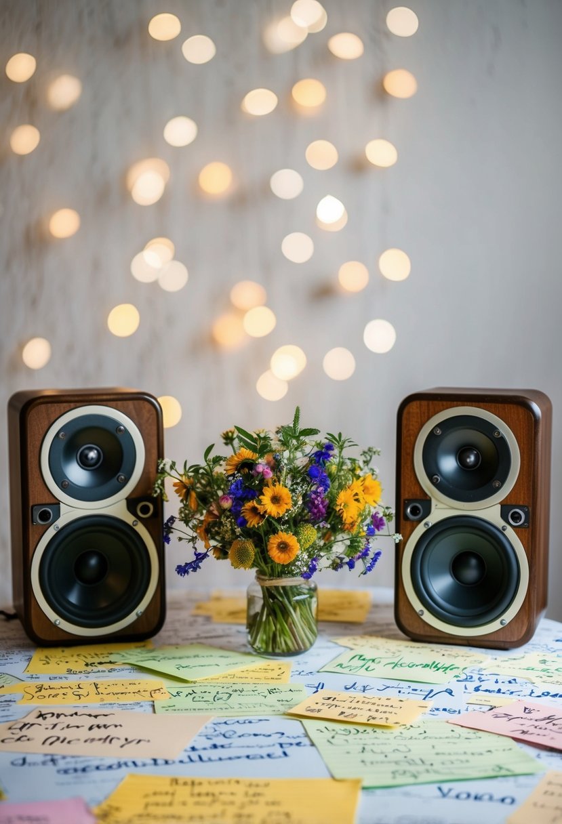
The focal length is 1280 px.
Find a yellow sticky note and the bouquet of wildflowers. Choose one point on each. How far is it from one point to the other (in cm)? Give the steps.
Yellow sticky note: at (90, 691), depth ~ 117.1 cm
Bouquet of wildflowers: at (280, 515), depth ~ 121.9 cm
Gap in the image plane ~ 23.5 cm
Depth gap = 121.9 - 117.1 = 4.8 cm
Distance = sqrt(gap in the image plane**2 + depth gap**2) = sqrt(23.5**2 + 4.8**2) = 24.0 cm
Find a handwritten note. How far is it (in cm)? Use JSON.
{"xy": [415, 753], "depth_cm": 105.1}
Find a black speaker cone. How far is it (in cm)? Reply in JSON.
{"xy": [95, 571], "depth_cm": 130.1}
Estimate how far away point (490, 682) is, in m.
1.191
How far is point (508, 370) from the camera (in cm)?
149.9
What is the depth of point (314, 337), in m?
1.512
